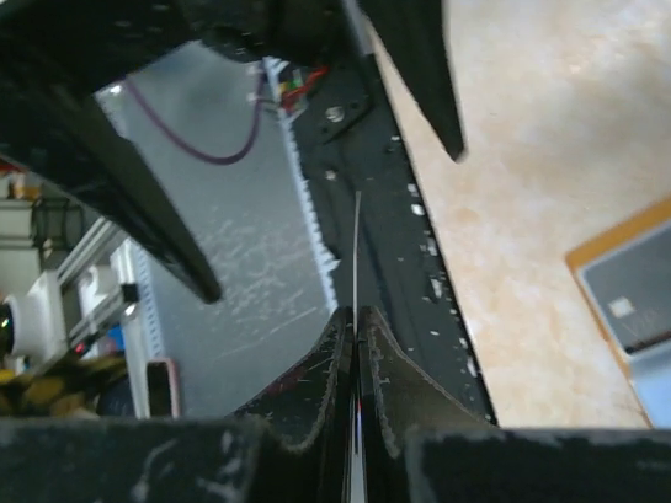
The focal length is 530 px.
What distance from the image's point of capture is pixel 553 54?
33.2 centimetres

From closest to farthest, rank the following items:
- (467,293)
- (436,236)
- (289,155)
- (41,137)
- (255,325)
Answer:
1. (41,137)
2. (467,293)
3. (436,236)
4. (289,155)
5. (255,325)

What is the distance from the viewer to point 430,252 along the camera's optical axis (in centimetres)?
40.7

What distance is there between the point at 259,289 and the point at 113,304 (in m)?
0.332

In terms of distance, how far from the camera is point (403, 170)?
1.396ft

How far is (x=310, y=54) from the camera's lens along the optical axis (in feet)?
1.563

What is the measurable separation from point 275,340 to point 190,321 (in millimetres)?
177

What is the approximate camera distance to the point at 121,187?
0.449 ft

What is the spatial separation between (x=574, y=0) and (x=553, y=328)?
0.686ft

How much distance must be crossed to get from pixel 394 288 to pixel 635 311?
0.189m

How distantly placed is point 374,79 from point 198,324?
0.378m

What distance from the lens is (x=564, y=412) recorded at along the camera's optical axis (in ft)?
1.083

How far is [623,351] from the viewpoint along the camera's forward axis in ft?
0.968

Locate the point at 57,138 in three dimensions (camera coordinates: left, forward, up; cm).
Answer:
(6.3, 12.5, 2.6)

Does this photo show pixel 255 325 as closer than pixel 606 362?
No

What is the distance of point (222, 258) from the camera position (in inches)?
24.49

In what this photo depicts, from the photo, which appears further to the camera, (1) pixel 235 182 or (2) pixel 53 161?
(1) pixel 235 182

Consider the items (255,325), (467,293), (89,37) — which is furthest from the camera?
(255,325)

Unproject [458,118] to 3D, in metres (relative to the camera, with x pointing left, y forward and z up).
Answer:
(-0.037, 0.156, 0.040)

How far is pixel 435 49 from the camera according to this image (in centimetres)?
14.2

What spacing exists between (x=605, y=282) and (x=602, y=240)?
26mm

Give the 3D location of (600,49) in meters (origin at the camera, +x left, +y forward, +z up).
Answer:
(-0.161, 0.310, 0.123)

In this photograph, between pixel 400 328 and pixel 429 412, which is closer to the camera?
pixel 429 412
